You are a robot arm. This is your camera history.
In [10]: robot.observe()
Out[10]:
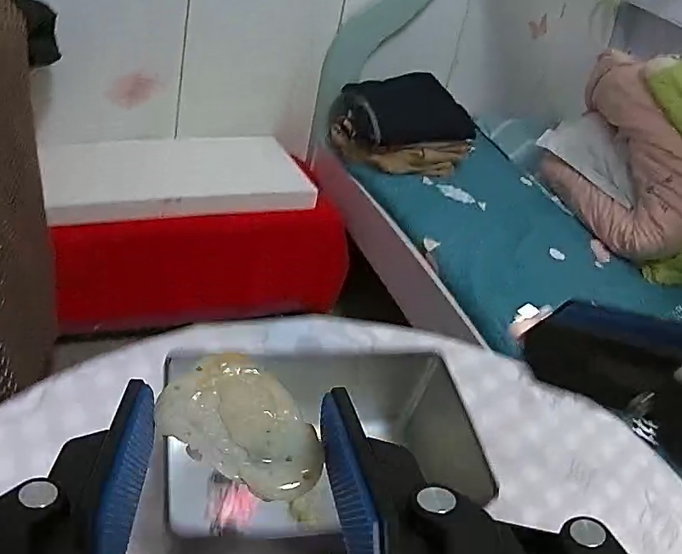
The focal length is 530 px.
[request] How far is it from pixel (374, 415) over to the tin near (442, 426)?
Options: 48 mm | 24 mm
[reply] 48 mm
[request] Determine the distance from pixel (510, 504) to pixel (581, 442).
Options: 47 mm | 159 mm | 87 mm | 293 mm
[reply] 87 mm
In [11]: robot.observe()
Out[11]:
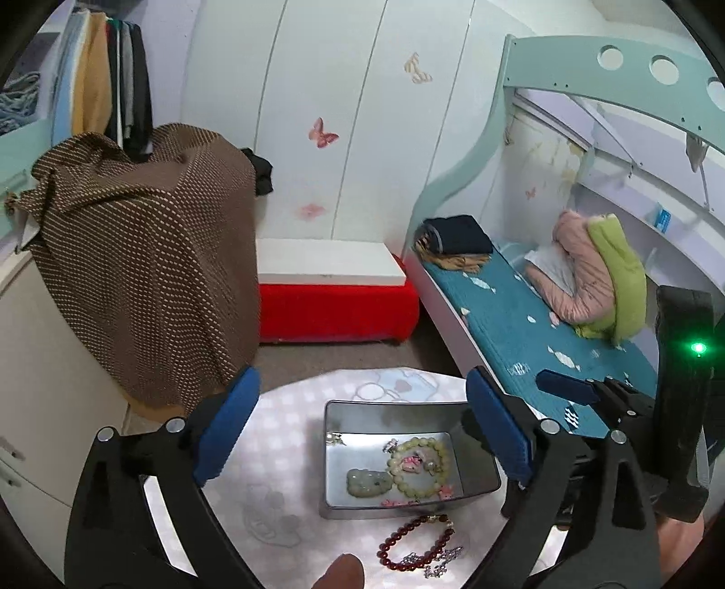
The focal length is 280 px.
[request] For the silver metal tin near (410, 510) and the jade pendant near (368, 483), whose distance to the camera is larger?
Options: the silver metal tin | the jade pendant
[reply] the jade pendant
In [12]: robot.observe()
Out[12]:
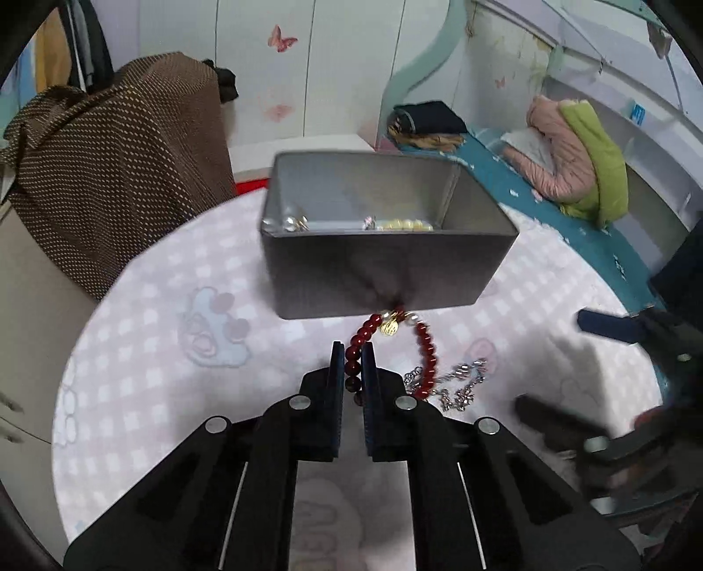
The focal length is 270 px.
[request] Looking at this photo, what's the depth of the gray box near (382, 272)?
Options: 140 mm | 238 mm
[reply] 140 mm
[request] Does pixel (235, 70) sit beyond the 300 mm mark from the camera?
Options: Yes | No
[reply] Yes
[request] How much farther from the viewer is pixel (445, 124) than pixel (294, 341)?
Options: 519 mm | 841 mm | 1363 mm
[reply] 841 mm
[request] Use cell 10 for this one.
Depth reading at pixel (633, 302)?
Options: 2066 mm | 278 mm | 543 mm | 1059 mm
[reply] 1059 mm
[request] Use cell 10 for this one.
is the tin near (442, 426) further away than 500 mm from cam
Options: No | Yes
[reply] No
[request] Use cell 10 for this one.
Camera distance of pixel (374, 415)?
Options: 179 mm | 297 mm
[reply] 297 mm
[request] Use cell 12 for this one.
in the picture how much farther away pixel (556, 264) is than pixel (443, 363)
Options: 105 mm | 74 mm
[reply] 74 mm
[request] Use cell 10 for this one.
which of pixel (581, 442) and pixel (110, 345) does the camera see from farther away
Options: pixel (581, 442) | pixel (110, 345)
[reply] pixel (110, 345)
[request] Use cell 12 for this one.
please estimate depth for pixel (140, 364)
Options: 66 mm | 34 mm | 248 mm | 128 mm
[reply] 128 mm
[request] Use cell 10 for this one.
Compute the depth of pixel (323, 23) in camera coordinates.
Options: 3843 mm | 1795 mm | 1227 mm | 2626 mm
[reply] 1227 mm
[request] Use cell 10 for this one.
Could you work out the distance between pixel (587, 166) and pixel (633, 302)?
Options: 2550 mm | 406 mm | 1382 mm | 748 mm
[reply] 406 mm
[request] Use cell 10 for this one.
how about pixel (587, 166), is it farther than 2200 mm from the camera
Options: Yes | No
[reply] No
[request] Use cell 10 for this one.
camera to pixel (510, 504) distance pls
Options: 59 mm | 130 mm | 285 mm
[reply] 285 mm
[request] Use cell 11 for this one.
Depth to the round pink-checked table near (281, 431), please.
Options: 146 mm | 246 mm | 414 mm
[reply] 246 mm
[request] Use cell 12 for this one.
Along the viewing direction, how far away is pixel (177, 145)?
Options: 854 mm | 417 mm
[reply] 417 mm
